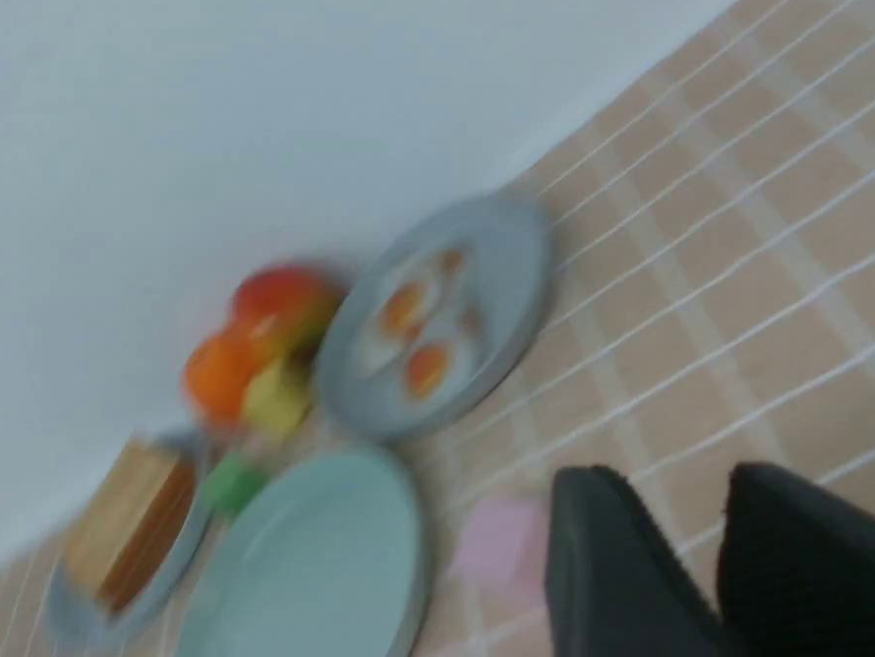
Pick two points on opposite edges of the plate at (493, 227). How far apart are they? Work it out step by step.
Real size ≈ 17.8 cm
Opposite edges: (335, 422), (544, 214)
Apparent size = √((544 - 335)² + (422 - 214)²) = 295 px
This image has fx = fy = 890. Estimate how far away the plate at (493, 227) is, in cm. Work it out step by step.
Depth = focal length × real size / apparent size = 890 × 17.8 / 295 = 53.7 cm
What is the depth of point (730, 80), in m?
0.485
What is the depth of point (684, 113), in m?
0.499
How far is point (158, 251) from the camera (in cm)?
65.0
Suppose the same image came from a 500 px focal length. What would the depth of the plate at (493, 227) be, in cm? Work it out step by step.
Depth = focal length × real size / apparent size = 500 × 17.8 / 295 = 30.2 cm
